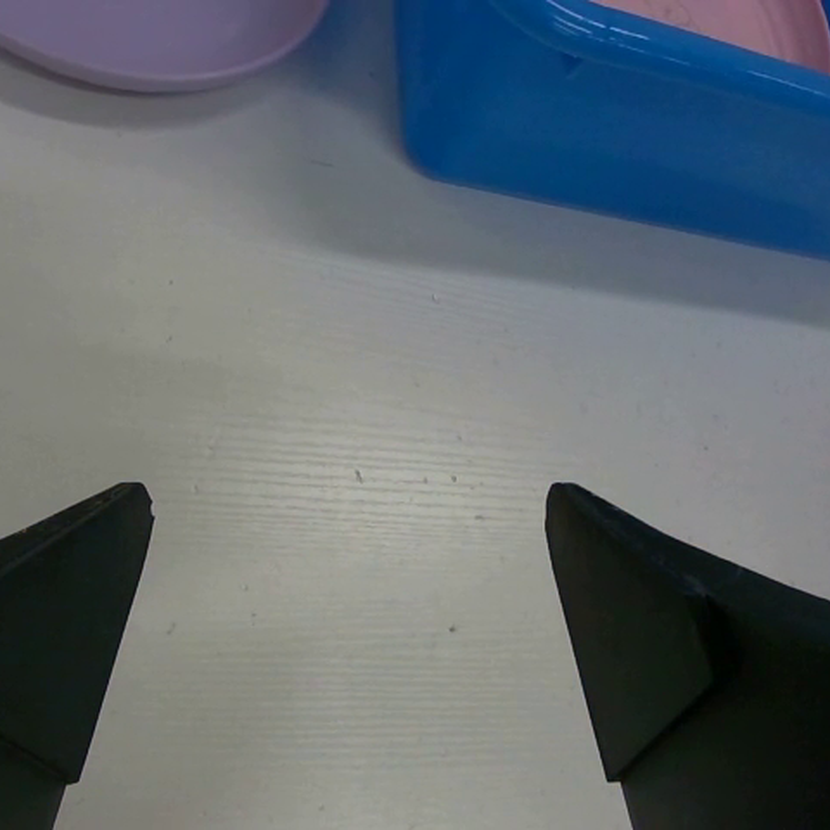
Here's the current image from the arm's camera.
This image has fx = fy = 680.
<question>Range to the pink plate seen at (123, 44)?</question>
<answer>28.9 cm.</answer>
<question>Determine whether the pink plate seen at (123, 44) is positioned to the right of the gripper in the frame. Return a boolean.</question>
<answer>False</answer>
